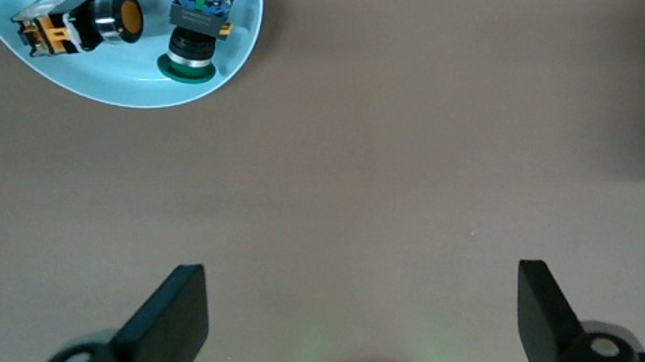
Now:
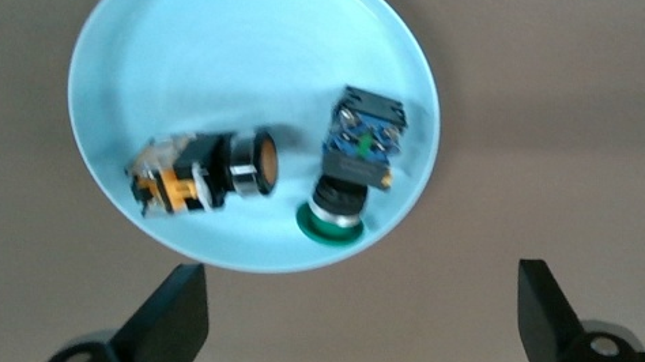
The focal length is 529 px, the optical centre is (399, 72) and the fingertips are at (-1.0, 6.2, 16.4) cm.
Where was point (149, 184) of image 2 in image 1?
[31, 29]
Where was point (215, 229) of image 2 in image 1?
[90, 68]
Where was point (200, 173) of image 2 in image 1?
[69, 19]
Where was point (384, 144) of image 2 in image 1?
[216, 0]
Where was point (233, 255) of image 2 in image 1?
[107, 91]
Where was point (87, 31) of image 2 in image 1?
out of view
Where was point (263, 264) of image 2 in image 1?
[134, 100]
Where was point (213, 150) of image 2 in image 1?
[82, 5]
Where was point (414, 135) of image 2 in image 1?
out of view
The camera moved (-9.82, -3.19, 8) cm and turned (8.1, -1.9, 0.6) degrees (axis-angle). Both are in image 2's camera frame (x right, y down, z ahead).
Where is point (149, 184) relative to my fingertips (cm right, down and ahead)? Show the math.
Match in image 1: (31, 29)
Lens distortion: small
Corrected for the turn = (31, 29) rotated by (-8.1, 1.9, -0.6) degrees = (57, 108)
Shift in x = 57 − 149 = -92 px
Pixels from centre = 57 − 399 = -342 px
Depth = (focal length × move right − pixels from centre × move ahead) / shift = (529 × (-9.82) − (-342) × 8) / (-92) = (-5194.78 − (-2736)) / (-92) = -2458.78 / (-92) = 26.7 cm
Right of the camera = (x − centre x) × depth / focal length = (149 − 399) × 26.7 / 529 = -12.6 cm
Down from the camera = (y − centre y) × depth / focal length = (184 − 72) × 26.7 / 529 = 5.7 cm
Offset = (right, down, depth) − fingertips = (-12.6, 5.7, 26.7) − (-1.0, 6.2, 16.4) = (-11.6, -0.5, 10.3) cm
Between the fingers? no
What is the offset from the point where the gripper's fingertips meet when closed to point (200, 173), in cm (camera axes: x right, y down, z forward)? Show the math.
Match in image 1: (69, 19)
Lens distortion: small
Corrected for the turn = (69, 19) rotated by (-8.1, 1.9, -0.6) degrees = (94, 98)
Shift in x = 94 − 200 = -106 px
Pixels from centre = 94 − 399 = -305 px
Depth = (focal length × move right − pixels from centre × move ahead) / shift = (529 × (-9.82) − (-305) × 8) / (-106) = (-5194.78 − (-2440)) / (-106) = -2754.78 / (-106) = 26.0 cm
Right of the camera = (x − centre x) × depth / focal length = (200 − 399) × 26.0 / 529 = -9.8 cm
Down from the camera = (y − centre y) × depth / focal length = (173 − 72) × 26.0 / 529 = 5.0 cm
Offset = (right, down, depth) − fingertips = (-9.8, 5.0, 26.0) − (-1.0, 6.2, 16.4) = (-8.8, -1.2, 9.6) cm
Between the fingers? no
